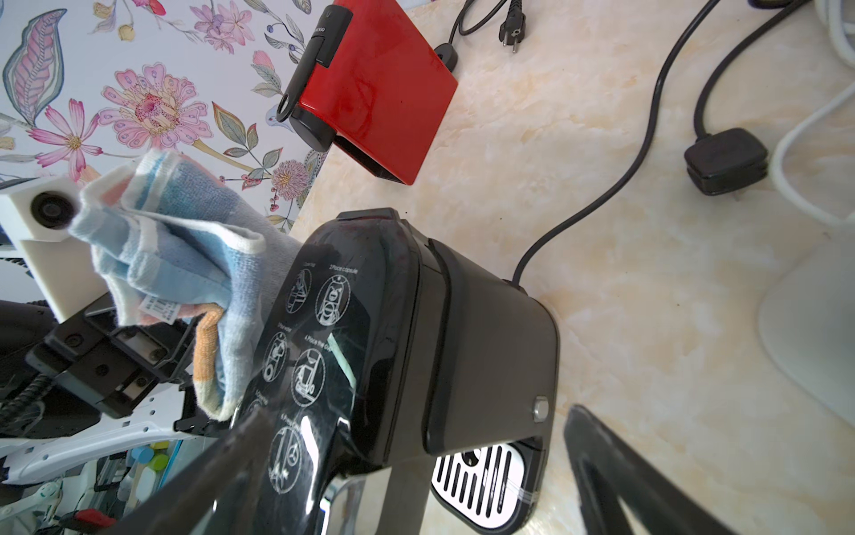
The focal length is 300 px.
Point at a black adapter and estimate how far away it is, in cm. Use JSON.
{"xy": [726, 160], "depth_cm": 22.4}
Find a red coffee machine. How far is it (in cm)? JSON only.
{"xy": [372, 86], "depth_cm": 40.6}
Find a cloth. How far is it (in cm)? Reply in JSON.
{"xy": [185, 246], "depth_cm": 14.8}
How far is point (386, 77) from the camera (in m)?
0.414
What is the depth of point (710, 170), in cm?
22.8
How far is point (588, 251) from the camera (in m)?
0.300
